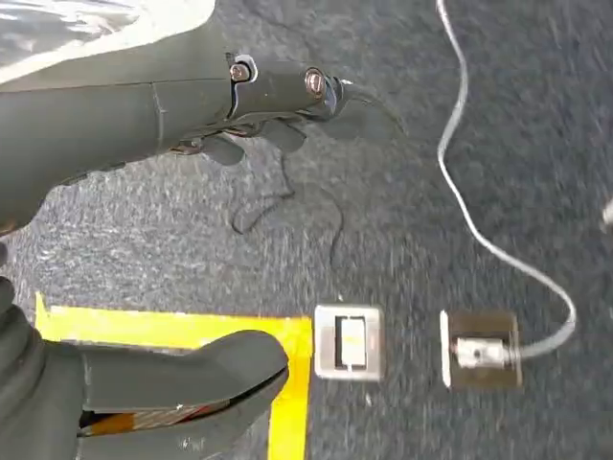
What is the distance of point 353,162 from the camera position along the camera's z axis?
81.4 centimetres

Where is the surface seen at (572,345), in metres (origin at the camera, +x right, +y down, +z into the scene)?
(0.438, 0.191, 0.686)

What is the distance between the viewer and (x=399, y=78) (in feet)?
2.761

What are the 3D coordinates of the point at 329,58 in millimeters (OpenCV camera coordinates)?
(47, -364, 876)

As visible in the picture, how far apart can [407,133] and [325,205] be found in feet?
0.702

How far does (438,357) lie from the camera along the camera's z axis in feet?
2.329

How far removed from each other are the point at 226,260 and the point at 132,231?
22.2 cm

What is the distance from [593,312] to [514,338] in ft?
0.444

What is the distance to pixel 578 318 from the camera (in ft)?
2.274

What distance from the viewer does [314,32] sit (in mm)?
897

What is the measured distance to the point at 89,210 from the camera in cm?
88.2

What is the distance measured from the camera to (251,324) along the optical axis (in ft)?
2.533

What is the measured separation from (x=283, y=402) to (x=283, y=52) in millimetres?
716

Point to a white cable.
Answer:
(501, 255)

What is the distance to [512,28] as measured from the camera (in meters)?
0.830
